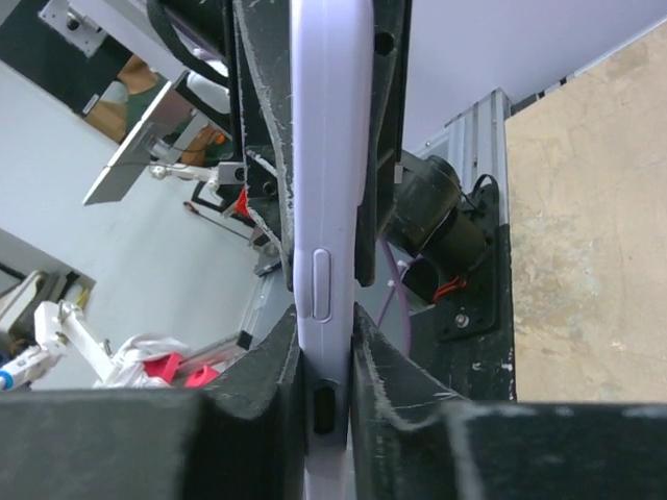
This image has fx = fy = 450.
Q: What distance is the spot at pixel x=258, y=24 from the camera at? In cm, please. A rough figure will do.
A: 15
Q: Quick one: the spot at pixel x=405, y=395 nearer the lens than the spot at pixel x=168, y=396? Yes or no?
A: no
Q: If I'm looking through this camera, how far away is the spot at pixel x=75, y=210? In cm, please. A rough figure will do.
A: 249
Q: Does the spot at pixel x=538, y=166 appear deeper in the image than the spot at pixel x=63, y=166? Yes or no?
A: no
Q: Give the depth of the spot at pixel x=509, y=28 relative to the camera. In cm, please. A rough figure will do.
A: 58
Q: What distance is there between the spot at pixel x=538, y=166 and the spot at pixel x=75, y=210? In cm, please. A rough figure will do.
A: 259
